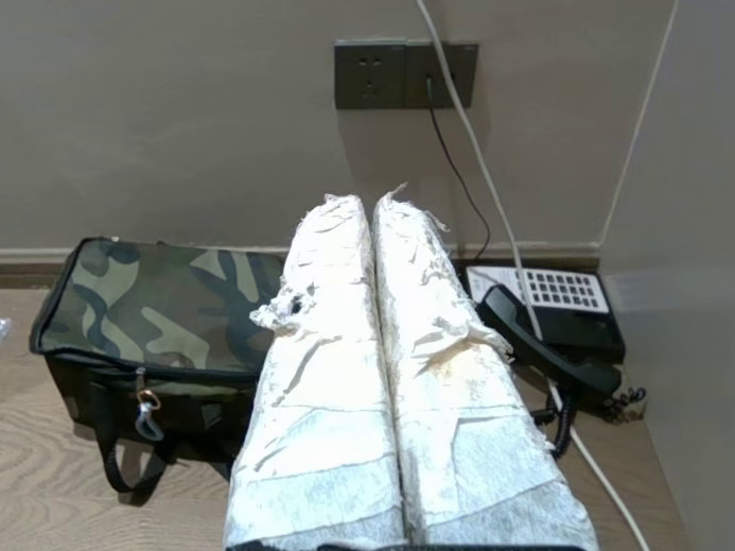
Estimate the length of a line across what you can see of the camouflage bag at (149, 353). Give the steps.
True size ~ 31.3 cm
Endpoints: (130, 492), (164, 245)
Apparent size = sqrt((164 - 130)**2 + (492 - 245)**2) = 249 px
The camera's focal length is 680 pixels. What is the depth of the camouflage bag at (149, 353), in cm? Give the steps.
Depth = focal length * true size / apparent size = 680 * 31.3 / 249 = 85.5 cm
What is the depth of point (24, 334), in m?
1.040
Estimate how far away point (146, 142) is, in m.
0.926
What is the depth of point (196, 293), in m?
0.840
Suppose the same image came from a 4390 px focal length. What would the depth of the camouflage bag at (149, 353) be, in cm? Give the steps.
Depth = focal length * true size / apparent size = 4390 * 31.3 / 249 = 551.8 cm
